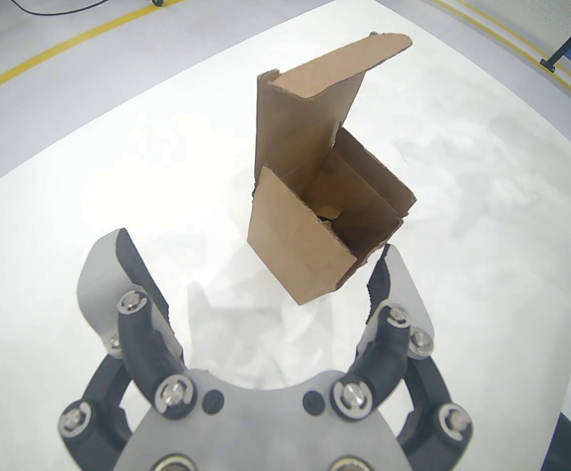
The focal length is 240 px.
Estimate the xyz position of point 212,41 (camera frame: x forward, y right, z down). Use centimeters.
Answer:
(128.8, -42.1, -112.3)

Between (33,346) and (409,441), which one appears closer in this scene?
(409,441)

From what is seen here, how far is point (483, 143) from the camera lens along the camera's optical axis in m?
0.357

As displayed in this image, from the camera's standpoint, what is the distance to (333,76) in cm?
9.4

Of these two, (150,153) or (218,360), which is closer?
(218,360)

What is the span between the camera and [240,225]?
0.762 feet

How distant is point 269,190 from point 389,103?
31.0 centimetres

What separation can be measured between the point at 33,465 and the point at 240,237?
0.236m

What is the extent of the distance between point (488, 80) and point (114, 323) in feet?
2.137

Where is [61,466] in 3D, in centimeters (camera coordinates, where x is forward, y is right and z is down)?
(13.3, -15.9, 16.6)

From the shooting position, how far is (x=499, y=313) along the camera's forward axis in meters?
0.255

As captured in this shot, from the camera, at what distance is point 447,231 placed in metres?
0.282

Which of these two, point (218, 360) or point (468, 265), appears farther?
point (468, 265)

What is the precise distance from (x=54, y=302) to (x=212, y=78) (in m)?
0.311

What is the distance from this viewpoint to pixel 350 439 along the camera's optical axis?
0.170 feet

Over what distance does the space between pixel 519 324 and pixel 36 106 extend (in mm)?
1721

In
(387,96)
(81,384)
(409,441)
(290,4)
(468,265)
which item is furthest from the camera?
(290,4)

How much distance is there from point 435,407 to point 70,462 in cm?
23.6

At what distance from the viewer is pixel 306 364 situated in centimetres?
19.8

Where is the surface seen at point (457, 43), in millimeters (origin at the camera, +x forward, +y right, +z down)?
(1756, 1318, -1462)

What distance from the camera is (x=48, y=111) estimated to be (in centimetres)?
92.9

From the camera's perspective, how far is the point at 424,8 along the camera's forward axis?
193.1 cm

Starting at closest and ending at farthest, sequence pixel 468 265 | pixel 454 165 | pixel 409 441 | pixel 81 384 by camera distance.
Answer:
pixel 409 441 < pixel 81 384 < pixel 468 265 < pixel 454 165
